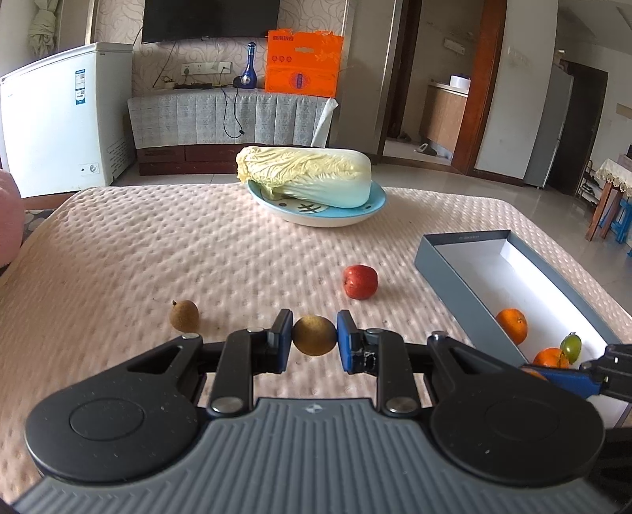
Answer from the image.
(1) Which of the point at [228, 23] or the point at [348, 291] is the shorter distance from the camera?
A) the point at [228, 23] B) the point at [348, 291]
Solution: B
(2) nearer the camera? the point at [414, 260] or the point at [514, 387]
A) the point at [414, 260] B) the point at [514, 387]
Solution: B
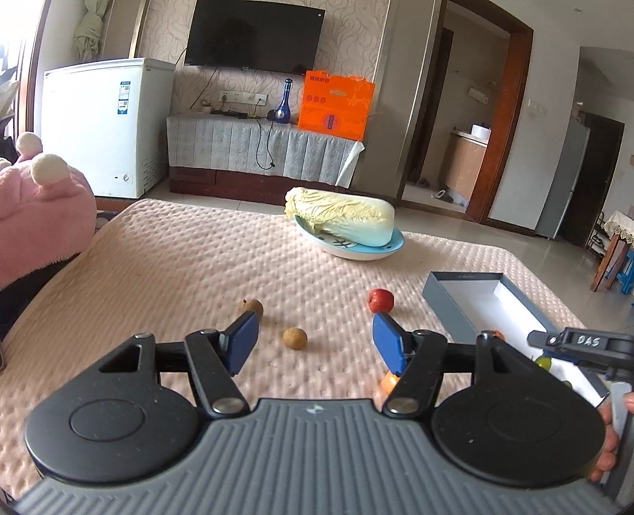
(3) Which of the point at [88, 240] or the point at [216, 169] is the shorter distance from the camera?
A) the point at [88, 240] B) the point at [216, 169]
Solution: A
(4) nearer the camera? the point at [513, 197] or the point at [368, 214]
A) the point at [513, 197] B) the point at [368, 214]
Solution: B
